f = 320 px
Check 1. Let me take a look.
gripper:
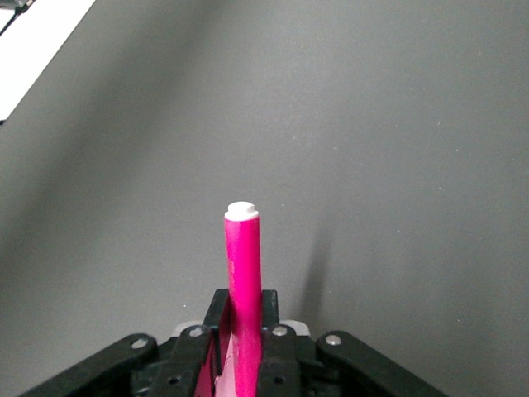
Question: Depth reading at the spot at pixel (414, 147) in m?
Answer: 0.320

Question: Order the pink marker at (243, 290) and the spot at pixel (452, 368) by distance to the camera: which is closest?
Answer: pink marker at (243, 290)

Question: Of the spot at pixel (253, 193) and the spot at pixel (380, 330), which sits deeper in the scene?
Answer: spot at pixel (253, 193)

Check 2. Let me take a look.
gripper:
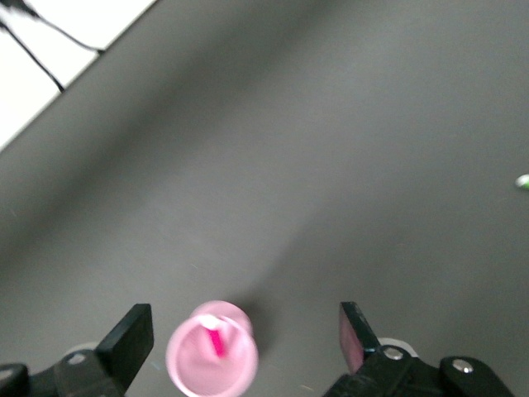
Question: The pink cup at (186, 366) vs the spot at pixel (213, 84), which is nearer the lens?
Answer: pink cup at (186, 366)

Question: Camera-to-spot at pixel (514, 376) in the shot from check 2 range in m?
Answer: 0.444

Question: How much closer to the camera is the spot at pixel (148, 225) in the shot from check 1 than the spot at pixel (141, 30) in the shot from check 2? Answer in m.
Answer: 0.170

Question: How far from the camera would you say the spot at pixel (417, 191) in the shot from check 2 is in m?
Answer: 0.474

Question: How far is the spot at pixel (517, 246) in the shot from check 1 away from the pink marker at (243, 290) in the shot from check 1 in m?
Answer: 0.254

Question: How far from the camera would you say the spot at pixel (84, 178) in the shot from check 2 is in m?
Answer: 0.448

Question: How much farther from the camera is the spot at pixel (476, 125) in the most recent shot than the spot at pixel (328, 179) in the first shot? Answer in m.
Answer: 0.180

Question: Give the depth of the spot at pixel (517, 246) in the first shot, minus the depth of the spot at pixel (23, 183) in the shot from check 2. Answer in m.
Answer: -0.174

